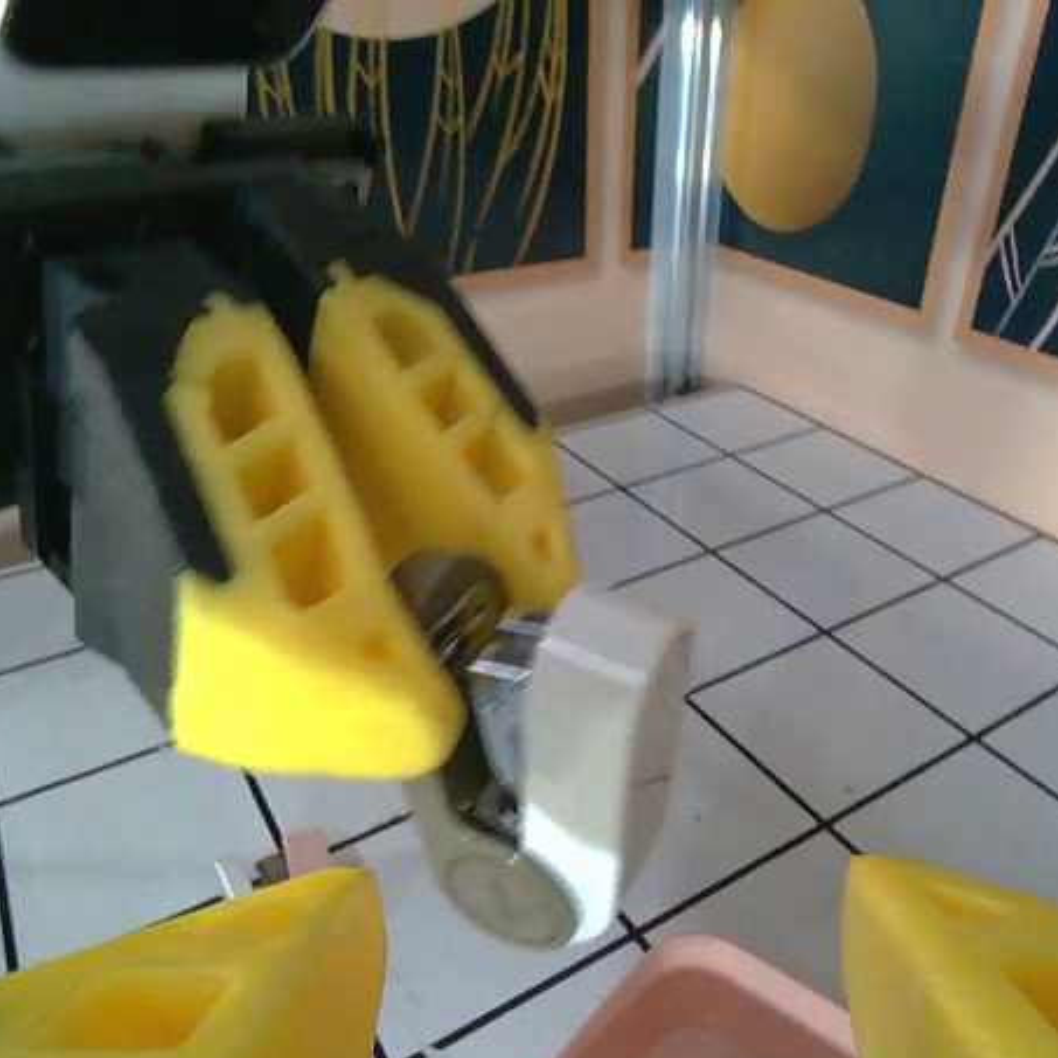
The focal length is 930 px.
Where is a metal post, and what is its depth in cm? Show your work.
Position in the image: (690, 181)
Edge pixels: (655, 197), (720, 201)
Apparent size = √((720 - 655)² + (201 - 197)²) = 65 px
Real size ≈ 5.5 cm
Depth = focal length · real size / apparent size = 930 · 5.5 / 65 = 78.7 cm
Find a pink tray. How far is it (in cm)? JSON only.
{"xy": [694, 1028], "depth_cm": 31.2}
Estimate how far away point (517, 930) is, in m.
0.15
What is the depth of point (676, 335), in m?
0.83
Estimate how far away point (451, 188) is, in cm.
67.7
